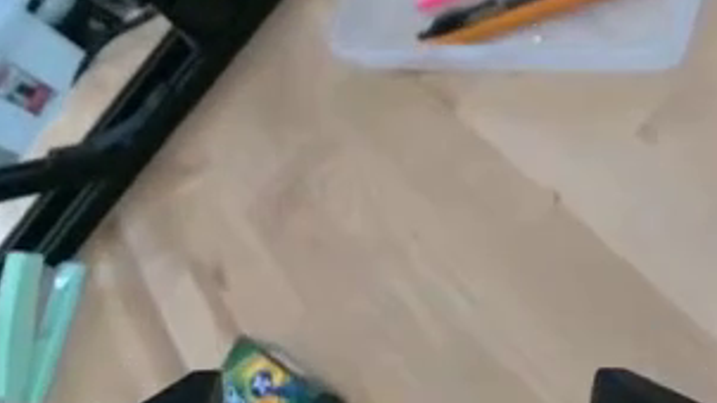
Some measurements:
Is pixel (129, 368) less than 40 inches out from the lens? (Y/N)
Y

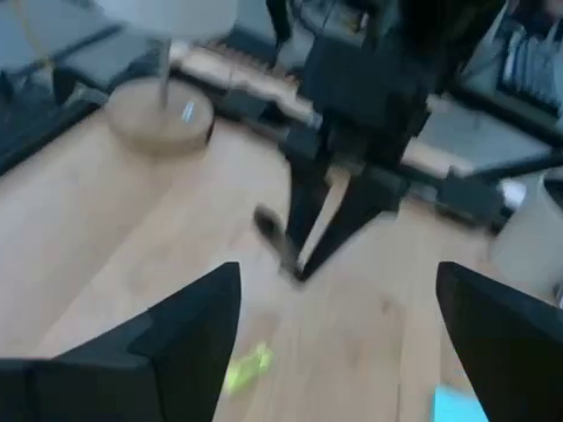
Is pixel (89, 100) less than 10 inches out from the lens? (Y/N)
N

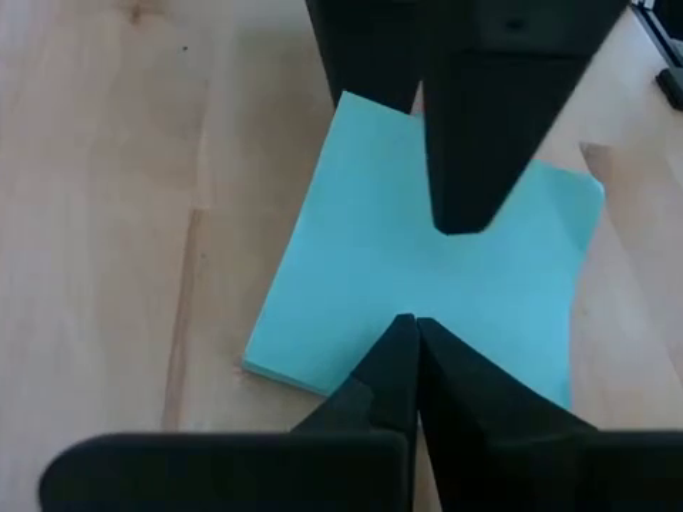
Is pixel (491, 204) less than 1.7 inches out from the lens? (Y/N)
N

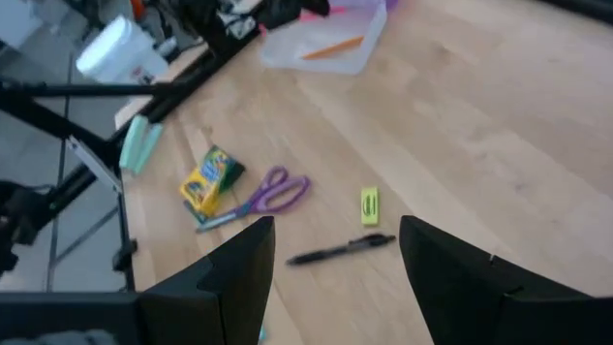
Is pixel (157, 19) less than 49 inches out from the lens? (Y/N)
N

